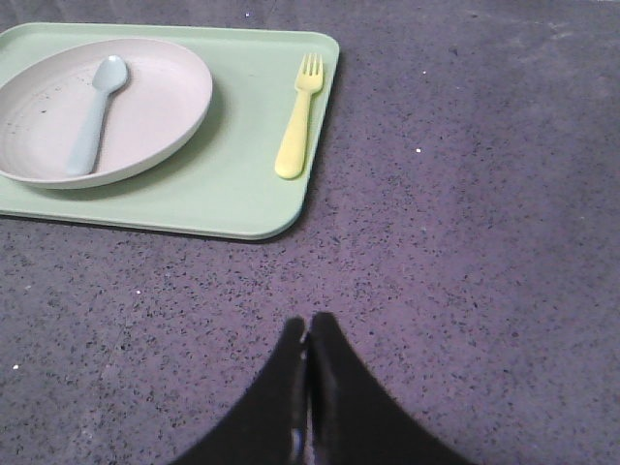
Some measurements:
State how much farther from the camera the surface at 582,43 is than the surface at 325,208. That's about 11.8 centimetres.
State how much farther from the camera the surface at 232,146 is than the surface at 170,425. That's about 14.1 centimetres.
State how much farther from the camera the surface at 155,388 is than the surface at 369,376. That's about 18.7 centimetres.
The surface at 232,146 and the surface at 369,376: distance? The distance is about 33.5 centimetres.
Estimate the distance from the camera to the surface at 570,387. Maybe 25.9 centimetres.
